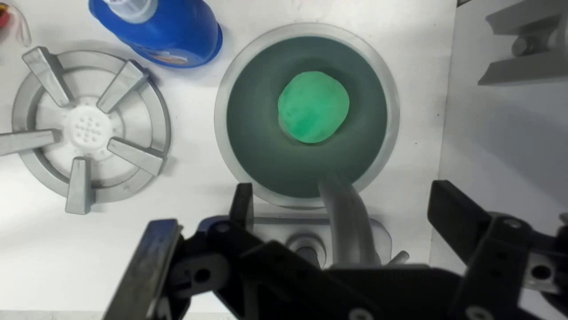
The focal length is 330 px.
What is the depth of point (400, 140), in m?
0.306
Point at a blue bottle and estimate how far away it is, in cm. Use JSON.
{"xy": [168, 29], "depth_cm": 20.0}
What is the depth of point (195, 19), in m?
0.218
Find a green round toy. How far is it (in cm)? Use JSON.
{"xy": [314, 98], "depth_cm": 30.6}
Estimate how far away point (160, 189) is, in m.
0.312
